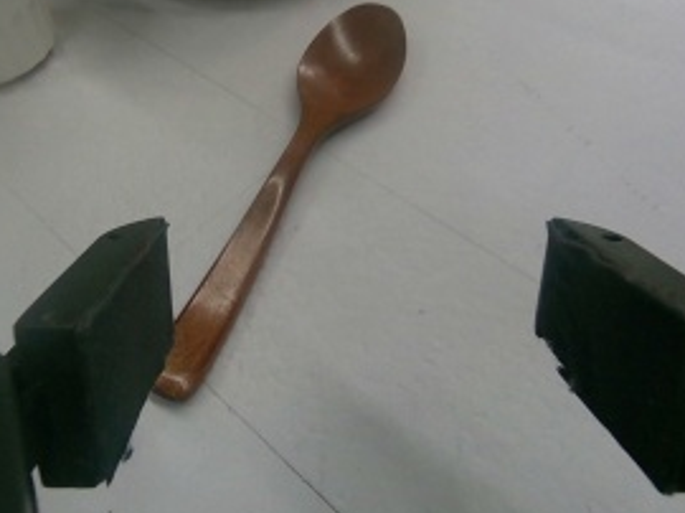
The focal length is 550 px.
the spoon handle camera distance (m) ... 0.166
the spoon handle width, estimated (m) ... 0.013
